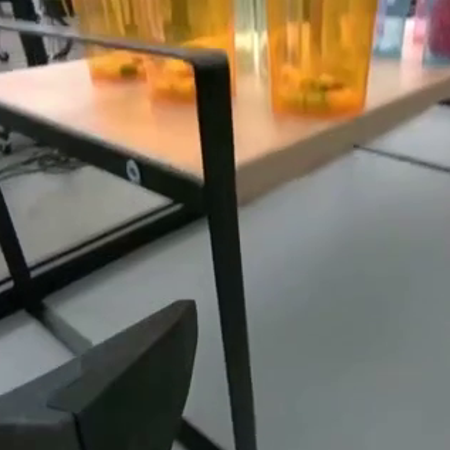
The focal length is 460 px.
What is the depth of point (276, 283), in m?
0.339
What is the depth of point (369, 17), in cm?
18.0
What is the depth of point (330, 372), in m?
0.268
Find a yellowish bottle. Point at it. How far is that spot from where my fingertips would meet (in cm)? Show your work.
Where the fingertips would meet: at (332, 320), depth ≈ 11.0 cm
Yellowish bottle: at (321, 10), depth ≈ 17.2 cm
Ahead = object depth − fingertip depth = 17.2 − 11.0 = 6.2 cm
Right of the fingertips ≈ 0.2 cm
Down from the fingertips ≈ -10.5 cm
Distance = √(ahead² + right² + down²) = √(6.2² + 0.2² + (-10.5)²) = 12.2 cm
